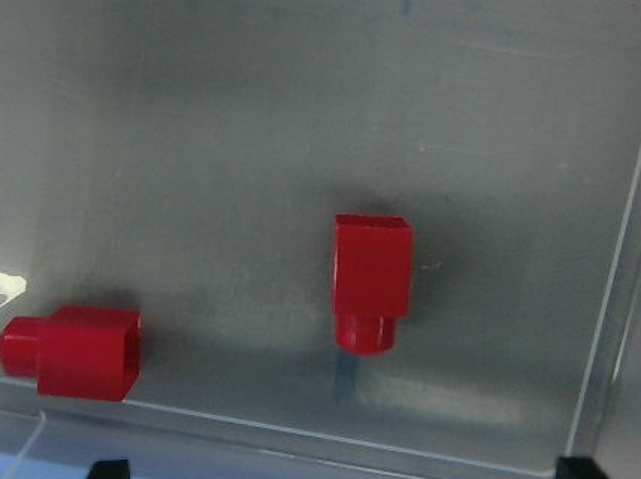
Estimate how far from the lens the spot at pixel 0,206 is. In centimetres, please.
Maybe 31 centimetres.
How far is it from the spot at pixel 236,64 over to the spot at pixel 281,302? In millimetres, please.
That's roughly 109 millimetres.
